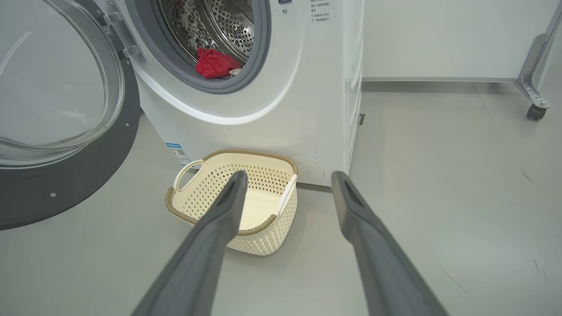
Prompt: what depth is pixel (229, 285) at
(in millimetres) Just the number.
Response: 446

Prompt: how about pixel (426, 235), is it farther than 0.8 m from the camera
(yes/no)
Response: No.

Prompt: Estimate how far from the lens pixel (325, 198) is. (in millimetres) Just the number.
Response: 575

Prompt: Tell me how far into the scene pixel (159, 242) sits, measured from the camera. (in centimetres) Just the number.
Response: 57

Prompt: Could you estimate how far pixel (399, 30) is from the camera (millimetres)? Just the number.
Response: 755

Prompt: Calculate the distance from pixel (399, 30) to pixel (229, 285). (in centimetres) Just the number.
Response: 98

